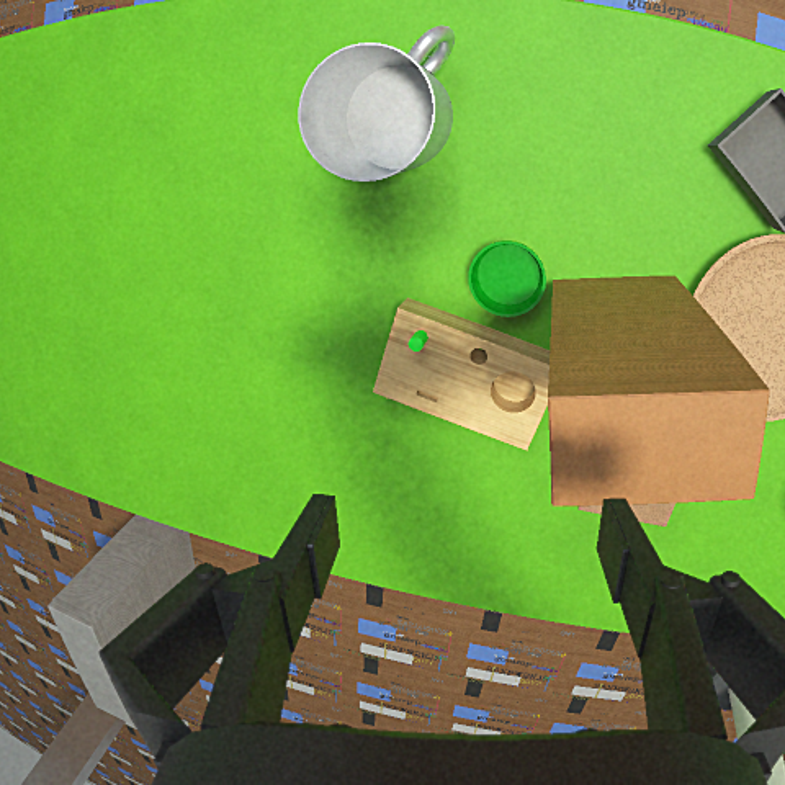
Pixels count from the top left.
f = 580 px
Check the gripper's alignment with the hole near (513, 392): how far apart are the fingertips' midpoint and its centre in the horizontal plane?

6 centimeters

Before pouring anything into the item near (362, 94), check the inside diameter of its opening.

8 centimeters

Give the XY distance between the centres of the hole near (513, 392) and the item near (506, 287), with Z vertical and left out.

8 centimeters

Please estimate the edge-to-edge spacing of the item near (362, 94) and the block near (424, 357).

9 centimeters

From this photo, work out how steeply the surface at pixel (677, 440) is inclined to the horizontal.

0 degrees

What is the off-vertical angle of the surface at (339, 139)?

3 degrees

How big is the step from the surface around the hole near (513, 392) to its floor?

2 centimeters

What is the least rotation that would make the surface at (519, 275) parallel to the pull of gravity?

90 degrees

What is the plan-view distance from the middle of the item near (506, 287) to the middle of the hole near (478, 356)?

5 centimeters

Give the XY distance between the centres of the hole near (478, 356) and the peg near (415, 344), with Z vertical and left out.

4 centimeters

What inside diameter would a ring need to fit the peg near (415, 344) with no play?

1 centimeter

